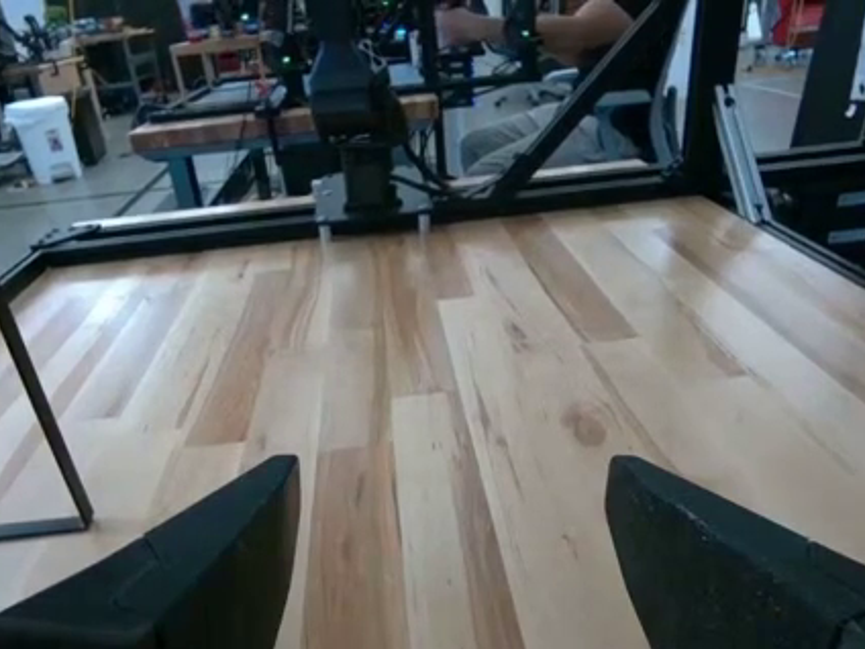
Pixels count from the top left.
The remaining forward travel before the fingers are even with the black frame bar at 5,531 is 19.7 centimeters.
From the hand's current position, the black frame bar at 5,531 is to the left.
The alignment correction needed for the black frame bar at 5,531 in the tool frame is 21.9 centimeters left and 14.0 centimeters down.
